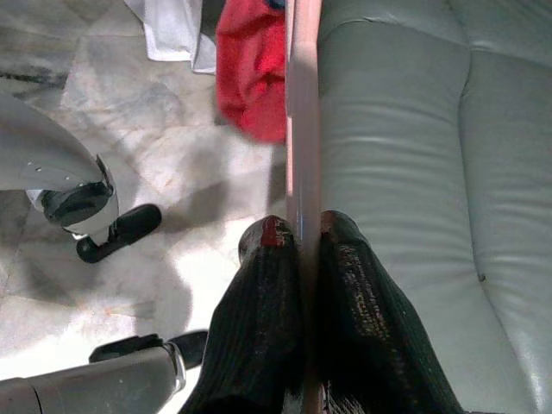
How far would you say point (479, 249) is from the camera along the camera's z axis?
1.493 ft

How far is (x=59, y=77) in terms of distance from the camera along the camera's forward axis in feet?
2.868

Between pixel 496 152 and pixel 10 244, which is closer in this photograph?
pixel 496 152

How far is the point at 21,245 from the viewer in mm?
728

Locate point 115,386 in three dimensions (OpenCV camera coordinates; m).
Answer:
(-0.156, 0.180, 0.338)

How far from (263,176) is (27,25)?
29.25 inches

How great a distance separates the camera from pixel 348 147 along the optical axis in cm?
47.6

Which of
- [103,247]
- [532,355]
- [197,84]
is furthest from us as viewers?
[197,84]

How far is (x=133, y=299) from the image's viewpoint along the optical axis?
0.714 m

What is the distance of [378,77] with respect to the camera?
0.507m

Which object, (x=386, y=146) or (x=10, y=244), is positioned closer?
(x=386, y=146)

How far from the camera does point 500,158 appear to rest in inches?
19.71

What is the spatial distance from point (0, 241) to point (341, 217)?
87.6 cm

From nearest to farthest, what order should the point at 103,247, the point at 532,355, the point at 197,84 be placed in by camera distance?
the point at 532,355
the point at 103,247
the point at 197,84

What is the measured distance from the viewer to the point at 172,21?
861 mm

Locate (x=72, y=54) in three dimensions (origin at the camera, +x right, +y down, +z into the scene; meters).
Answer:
(-0.524, -0.383, 0.898)

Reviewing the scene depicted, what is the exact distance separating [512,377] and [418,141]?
31.0cm

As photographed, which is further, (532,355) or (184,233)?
(184,233)

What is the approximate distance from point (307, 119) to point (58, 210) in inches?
17.55

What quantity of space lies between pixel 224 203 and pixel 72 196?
1.312ft

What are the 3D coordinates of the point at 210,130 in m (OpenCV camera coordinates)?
(-0.161, -0.180, 0.871)

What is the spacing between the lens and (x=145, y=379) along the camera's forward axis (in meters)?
0.375

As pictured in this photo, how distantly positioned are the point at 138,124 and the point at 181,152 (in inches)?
5.16
